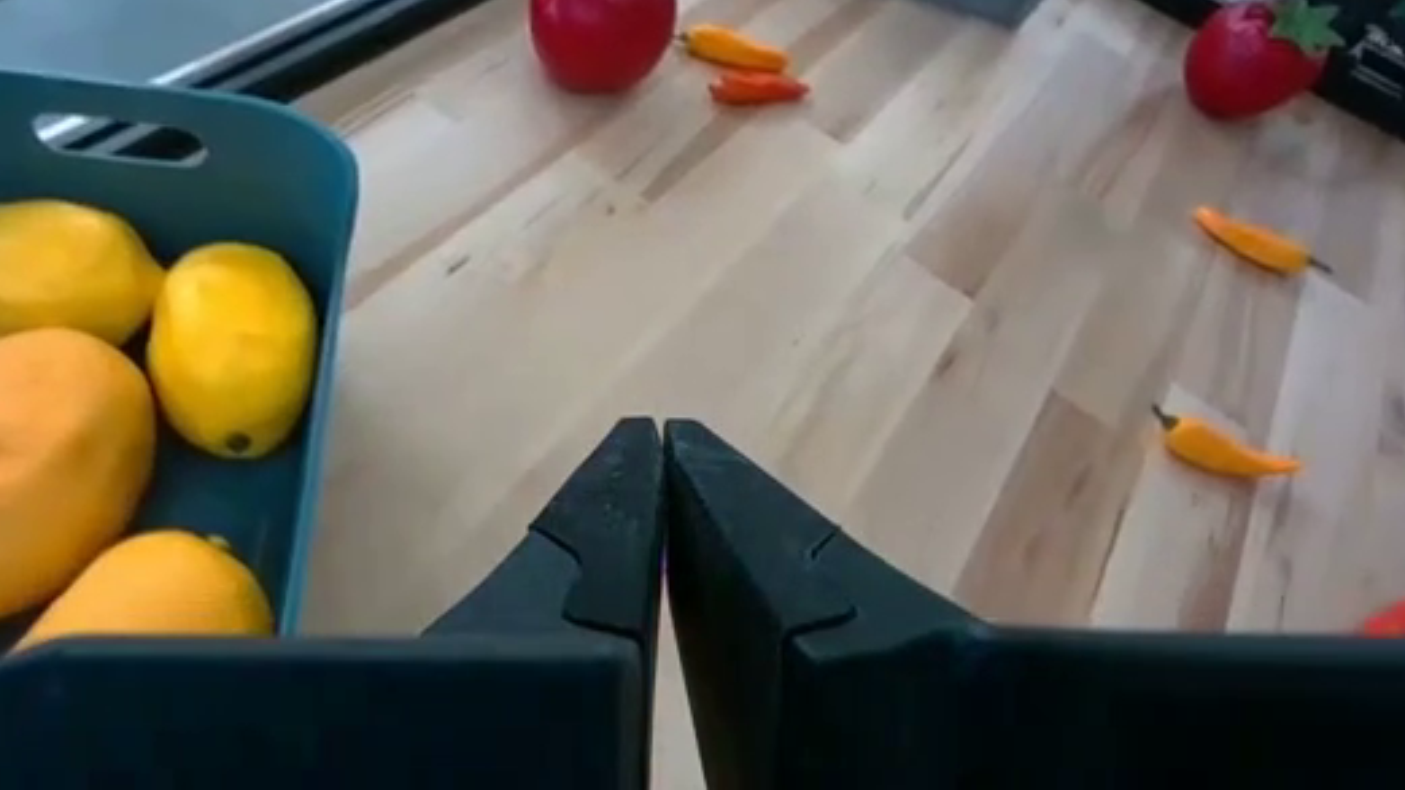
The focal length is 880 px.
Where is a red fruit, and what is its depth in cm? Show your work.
Pixel: (1263, 44)
Endpoints: (1251, 0), (1272, 106)
Apparent size = sqrt((1272 - 1251)**2 + (106 - 0)**2) = 108 px
True size ~ 6.2 cm
Depth = focal length * true size / apparent size = 880 * 6.2 / 108 = 50.5 cm
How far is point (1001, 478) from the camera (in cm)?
32.9
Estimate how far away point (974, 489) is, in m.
0.324
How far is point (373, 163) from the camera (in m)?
0.357
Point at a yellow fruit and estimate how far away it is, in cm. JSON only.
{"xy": [22, 451], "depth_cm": 20.2}
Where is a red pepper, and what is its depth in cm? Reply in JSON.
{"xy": [740, 87], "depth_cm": 42.8}
